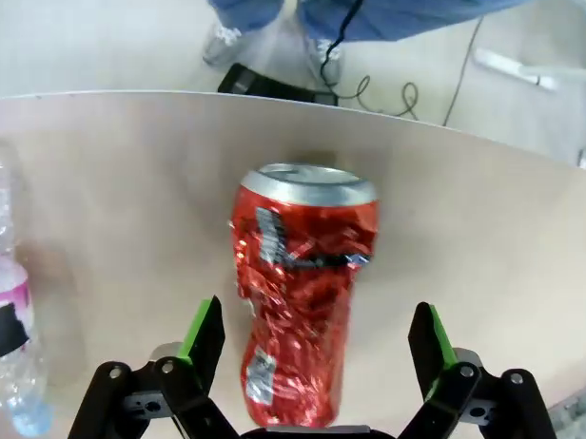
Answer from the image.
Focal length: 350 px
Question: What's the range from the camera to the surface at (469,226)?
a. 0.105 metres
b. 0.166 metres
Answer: b

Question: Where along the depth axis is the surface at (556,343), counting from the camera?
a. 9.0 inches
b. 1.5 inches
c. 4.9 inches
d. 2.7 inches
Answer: a

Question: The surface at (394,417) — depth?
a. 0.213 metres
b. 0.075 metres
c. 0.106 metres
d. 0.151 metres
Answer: a

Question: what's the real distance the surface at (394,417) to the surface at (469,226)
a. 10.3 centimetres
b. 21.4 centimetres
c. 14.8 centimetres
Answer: c

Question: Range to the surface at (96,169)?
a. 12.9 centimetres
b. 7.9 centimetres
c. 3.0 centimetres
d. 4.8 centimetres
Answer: a

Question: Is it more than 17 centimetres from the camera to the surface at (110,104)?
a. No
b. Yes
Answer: a

